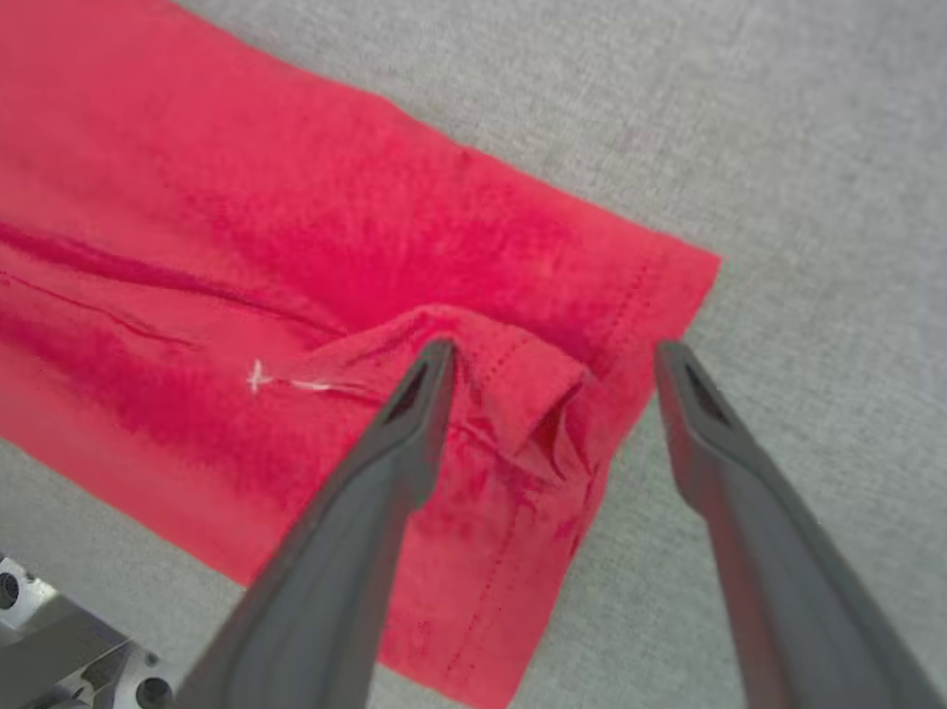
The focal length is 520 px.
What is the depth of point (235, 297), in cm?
14.7
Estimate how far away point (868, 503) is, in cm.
13.9
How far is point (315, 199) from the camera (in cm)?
14.3
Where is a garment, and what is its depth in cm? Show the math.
Position in the image: (186, 237)
Edge pixels: (116, 505), (318, 78)
Size in pixels = sqrt((318 - 116)^2 + (505 - 78)^2) = 472 px
Physical size ≈ 14.5 cm
Depth = focal length * physical size / size in pixels = 520 * 14.5 / 472 = 16.0 cm
